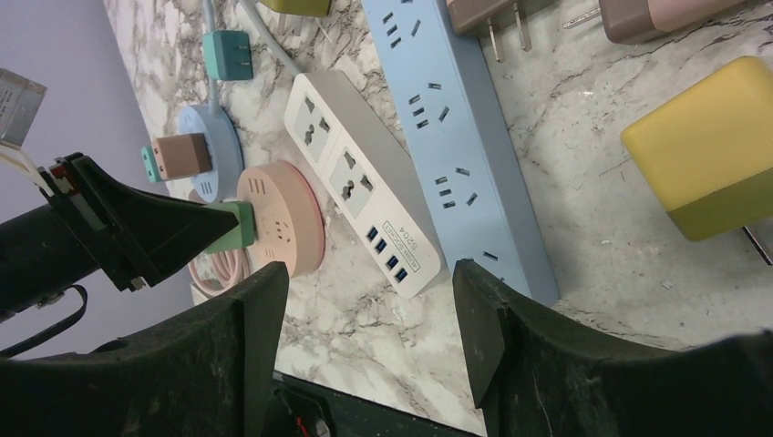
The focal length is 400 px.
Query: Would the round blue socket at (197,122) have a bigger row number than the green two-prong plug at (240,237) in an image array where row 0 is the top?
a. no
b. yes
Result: a
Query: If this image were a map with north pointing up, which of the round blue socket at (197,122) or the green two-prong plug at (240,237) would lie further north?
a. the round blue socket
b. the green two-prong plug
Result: a
